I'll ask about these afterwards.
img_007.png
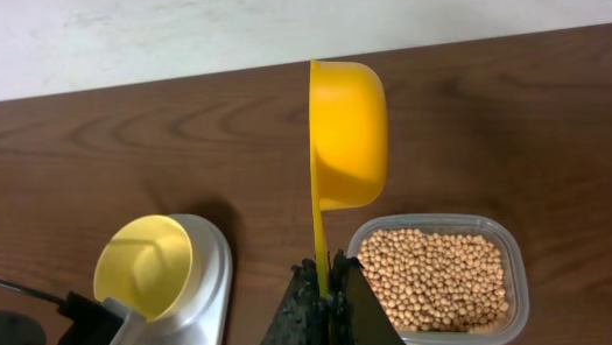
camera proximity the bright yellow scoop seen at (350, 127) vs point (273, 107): The bright yellow scoop seen at (350, 127)
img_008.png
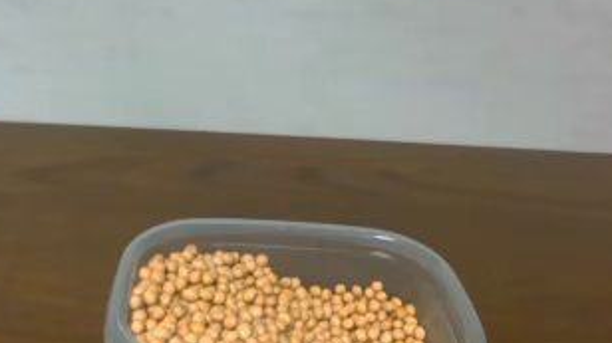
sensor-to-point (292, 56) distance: 61 centimeters
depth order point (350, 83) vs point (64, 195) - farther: Point (350, 83)
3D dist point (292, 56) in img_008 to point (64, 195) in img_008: 25 centimeters
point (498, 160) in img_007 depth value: 45 centimeters
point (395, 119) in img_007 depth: 52 centimeters
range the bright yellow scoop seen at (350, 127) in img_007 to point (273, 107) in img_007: 48 centimeters
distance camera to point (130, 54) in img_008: 58 centimeters
